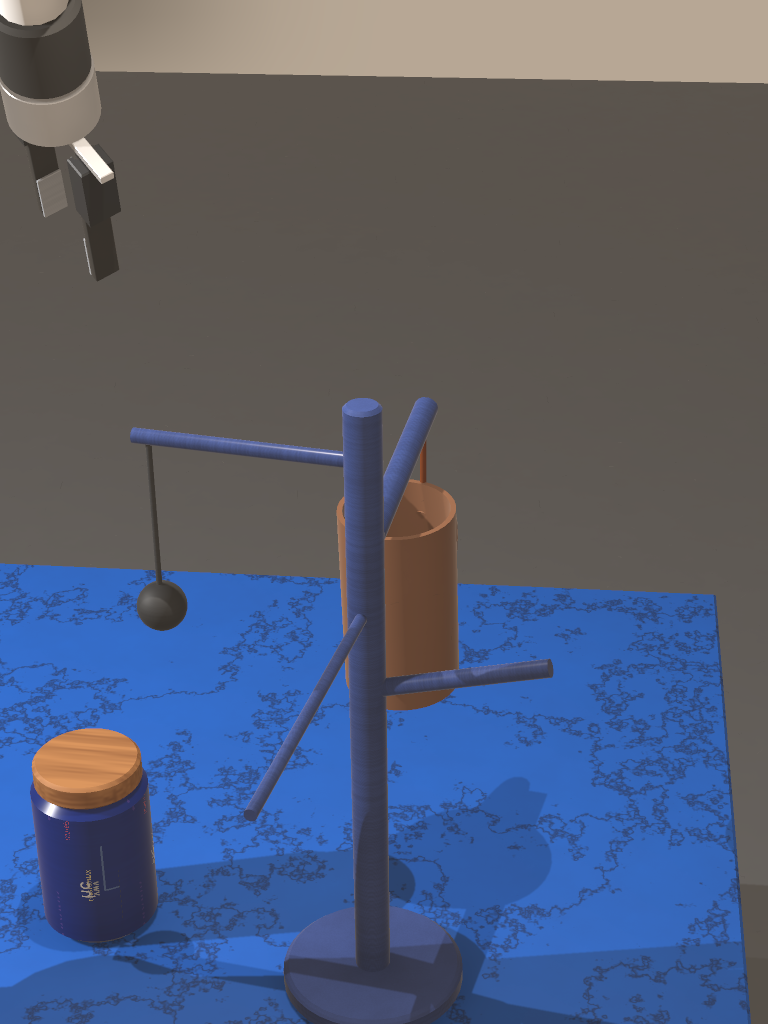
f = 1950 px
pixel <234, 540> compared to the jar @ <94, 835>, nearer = jar @ <94, 835>
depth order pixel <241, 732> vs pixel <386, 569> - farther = pixel <241, 732>
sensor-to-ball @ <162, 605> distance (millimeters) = 1021
